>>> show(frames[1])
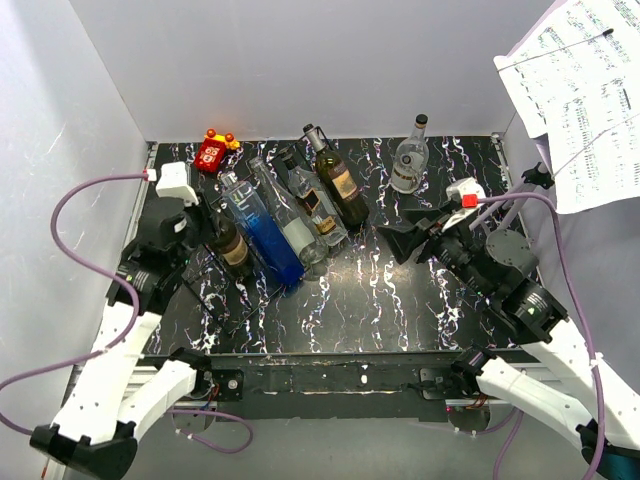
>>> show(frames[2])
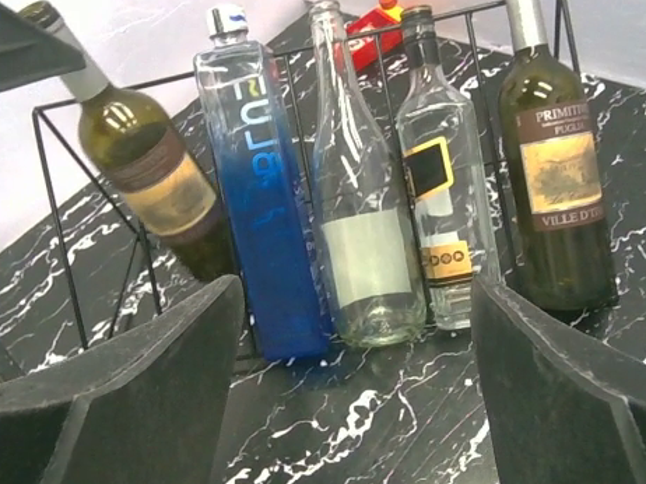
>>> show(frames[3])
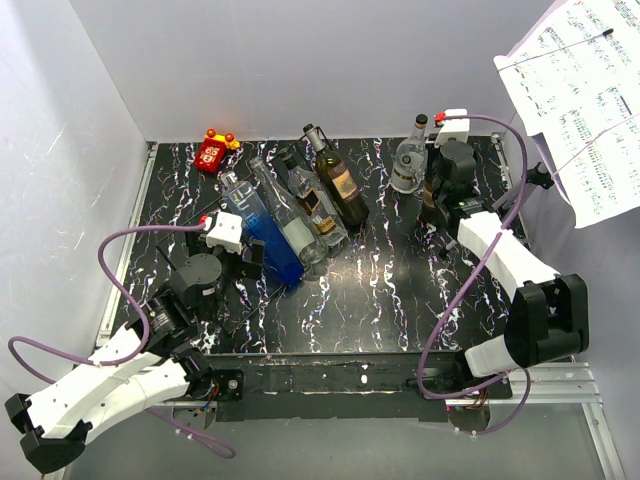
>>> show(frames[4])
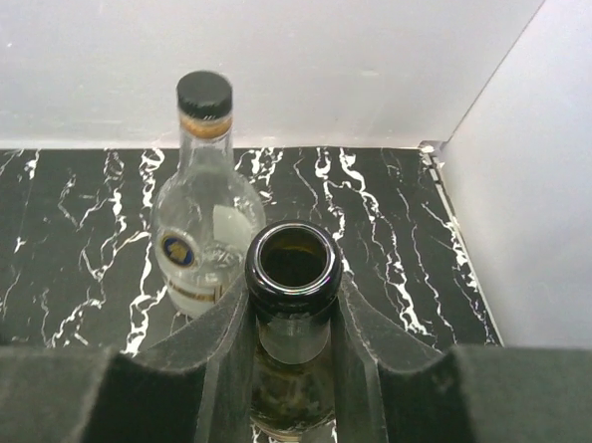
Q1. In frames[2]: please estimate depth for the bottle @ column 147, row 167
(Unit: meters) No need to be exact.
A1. 0.45 m.

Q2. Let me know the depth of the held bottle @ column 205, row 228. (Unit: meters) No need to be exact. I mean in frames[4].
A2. 0.27 m.

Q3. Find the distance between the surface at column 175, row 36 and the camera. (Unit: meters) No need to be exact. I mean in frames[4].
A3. 0.40 m.

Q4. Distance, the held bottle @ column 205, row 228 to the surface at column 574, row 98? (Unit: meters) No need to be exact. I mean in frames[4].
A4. 0.37 m.

